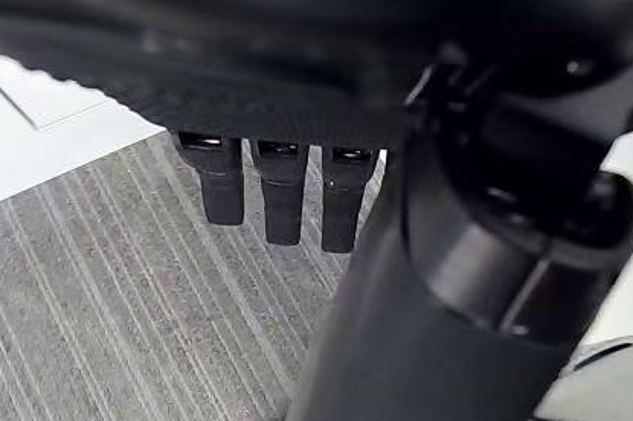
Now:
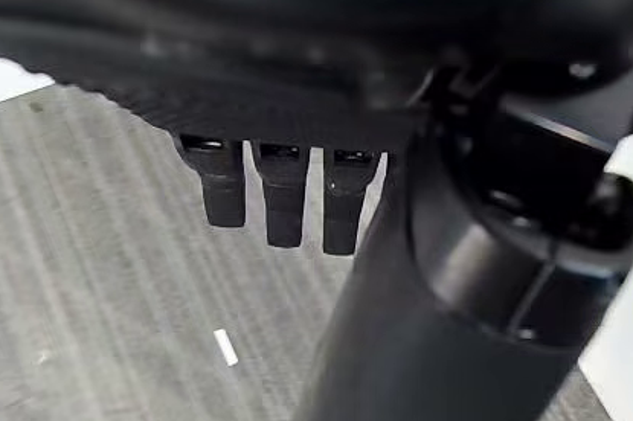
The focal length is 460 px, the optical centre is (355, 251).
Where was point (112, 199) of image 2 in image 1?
[70, 334]
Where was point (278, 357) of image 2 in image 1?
out of view
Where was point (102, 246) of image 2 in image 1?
[63, 392]
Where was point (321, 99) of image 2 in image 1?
on the gripper
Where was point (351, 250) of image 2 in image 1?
on the gripper
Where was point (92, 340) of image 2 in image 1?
out of view
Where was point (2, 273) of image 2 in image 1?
out of view
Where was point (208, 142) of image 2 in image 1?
on the gripper
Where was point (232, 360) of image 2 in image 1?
out of view
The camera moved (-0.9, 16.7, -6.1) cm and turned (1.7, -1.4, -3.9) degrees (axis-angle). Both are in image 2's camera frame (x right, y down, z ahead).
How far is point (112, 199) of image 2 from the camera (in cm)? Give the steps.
Match in image 1: (70, 334)
Lens distortion: small
With the camera's turn undone = (70, 334) rotated by (-1.7, 1.4, 3.9) degrees = (79, 328)
Shift in y = 328 − 199 = 129 px
Pixels from centre = 328 − 251 = 77 px
Depth = (focal length × move down − pixels from centre × move ahead) / shift = (460 × 16.7 − 77 × (-6.1)) / 129 = (7682 − (-469.7)) / 129 = 8151.7 / 129 = 63.2 cm
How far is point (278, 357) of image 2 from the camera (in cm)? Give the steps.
Match in image 1: out of view, so can't triangulate
Depth by eye ≈ 60.8 cm
